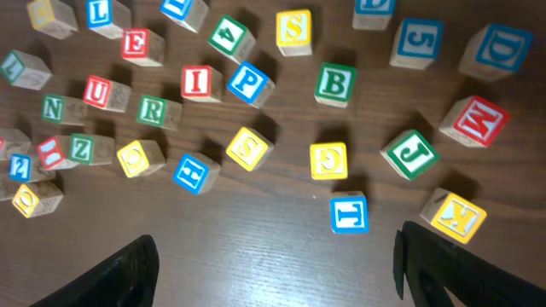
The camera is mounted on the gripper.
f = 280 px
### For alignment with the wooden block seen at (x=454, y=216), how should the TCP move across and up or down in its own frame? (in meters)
right 0.144 metres, then down 0.064 metres

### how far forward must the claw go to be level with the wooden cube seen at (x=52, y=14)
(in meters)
0.261 metres

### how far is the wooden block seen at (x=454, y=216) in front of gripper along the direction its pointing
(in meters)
0.104 metres

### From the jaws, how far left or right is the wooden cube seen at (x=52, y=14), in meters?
left 0.240 metres

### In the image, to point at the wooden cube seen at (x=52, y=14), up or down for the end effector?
up

